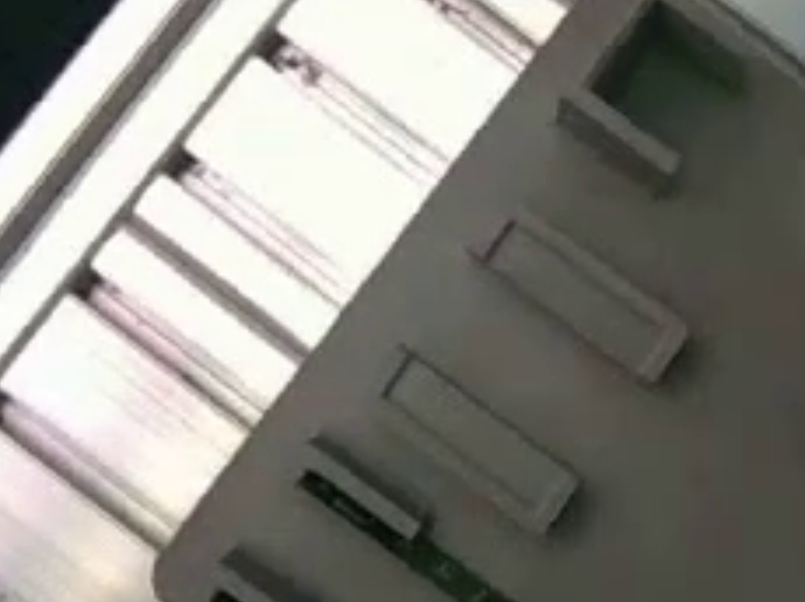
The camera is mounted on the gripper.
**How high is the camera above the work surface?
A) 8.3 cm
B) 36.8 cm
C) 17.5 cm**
B

